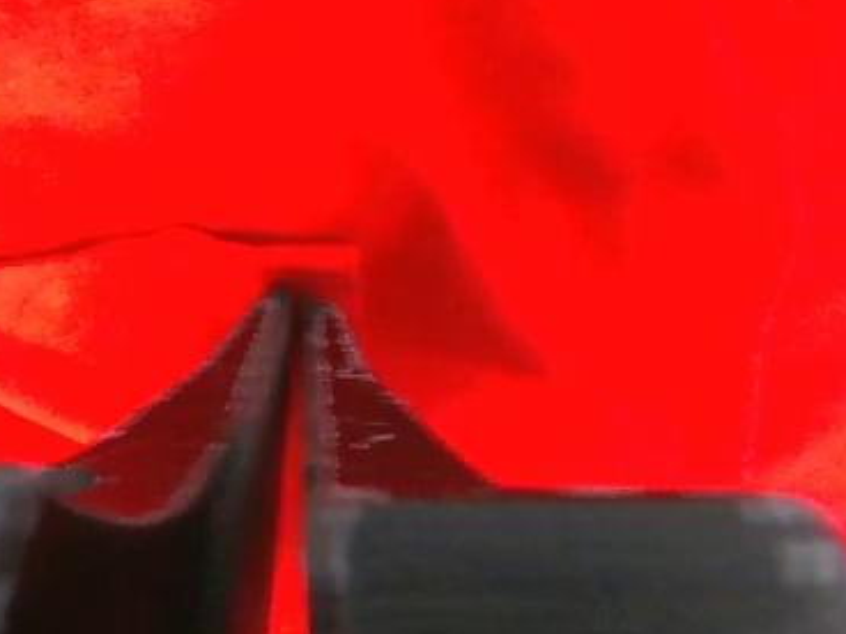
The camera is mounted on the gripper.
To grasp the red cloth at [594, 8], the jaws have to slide right.
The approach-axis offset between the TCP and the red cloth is 3.4 cm.
